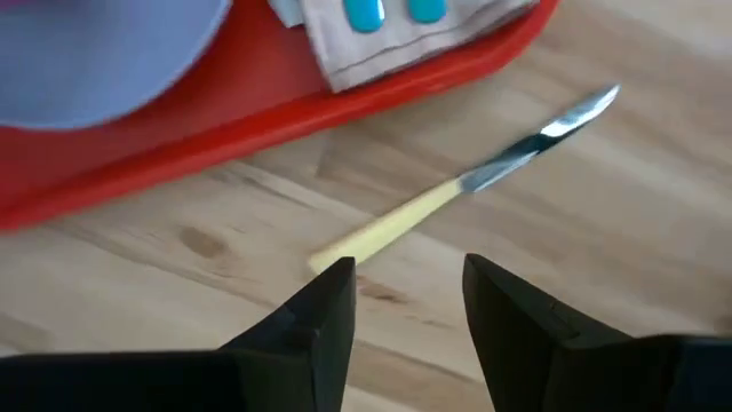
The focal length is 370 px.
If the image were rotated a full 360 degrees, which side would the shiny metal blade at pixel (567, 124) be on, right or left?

right

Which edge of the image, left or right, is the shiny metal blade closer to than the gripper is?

right

